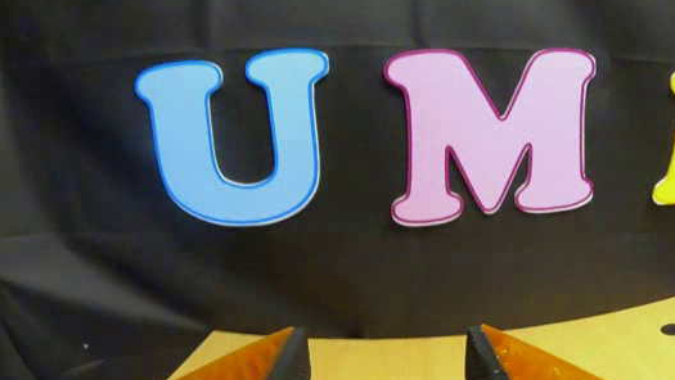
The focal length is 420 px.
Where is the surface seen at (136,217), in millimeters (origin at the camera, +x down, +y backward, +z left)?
(66, -703, 374)

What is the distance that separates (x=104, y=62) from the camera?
2.083 ft

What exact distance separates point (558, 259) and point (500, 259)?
0.12 metres

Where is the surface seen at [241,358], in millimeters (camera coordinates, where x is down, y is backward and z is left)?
(68, -132, 35)

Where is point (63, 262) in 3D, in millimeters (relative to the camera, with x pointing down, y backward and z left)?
(183, -701, 566)

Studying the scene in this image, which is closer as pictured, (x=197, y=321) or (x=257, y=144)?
(x=257, y=144)

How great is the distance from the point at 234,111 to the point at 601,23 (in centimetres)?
64.2

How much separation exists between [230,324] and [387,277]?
37.7cm

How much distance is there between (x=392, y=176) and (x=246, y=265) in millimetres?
333

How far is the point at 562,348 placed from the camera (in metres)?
0.67

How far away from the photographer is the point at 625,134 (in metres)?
0.58

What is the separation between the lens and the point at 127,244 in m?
0.72

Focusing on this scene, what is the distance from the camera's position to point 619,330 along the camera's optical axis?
2.236 feet

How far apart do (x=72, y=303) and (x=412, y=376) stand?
691mm

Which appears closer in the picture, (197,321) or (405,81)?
(405,81)

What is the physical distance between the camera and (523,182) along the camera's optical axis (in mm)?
635

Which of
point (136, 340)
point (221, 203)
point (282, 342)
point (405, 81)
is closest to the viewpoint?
point (282, 342)

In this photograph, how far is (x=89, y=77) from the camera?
64.2cm

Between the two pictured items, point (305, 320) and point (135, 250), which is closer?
point (135, 250)

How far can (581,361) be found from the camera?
0.61m

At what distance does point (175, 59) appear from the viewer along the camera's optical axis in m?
0.63

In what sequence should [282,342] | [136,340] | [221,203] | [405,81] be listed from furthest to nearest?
1. [136,340]
2. [221,203]
3. [405,81]
4. [282,342]

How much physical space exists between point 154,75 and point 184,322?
1.917 ft
